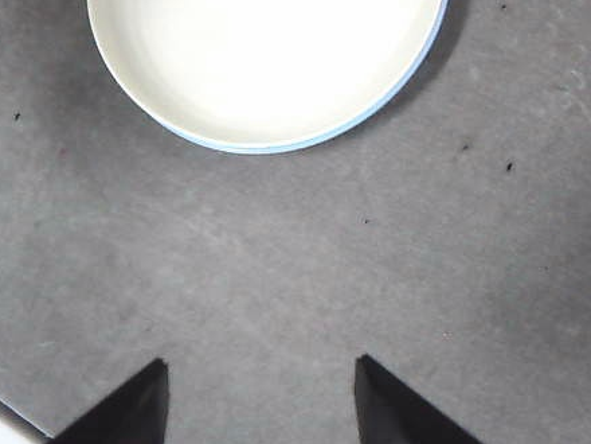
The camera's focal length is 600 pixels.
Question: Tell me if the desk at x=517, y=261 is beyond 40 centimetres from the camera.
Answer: No.

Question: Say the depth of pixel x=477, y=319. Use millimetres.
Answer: 312 millimetres or so.

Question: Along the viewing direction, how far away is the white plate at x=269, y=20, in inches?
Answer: Somewhere near 14.2 inches.

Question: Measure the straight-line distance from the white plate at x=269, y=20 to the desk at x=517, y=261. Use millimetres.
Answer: My estimate is 195 millimetres.

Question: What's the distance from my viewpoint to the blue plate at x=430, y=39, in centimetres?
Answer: The blue plate at x=430, y=39 sits about 32.1 centimetres away.

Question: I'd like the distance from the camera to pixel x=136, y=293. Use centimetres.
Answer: 34.7 centimetres, roughly.

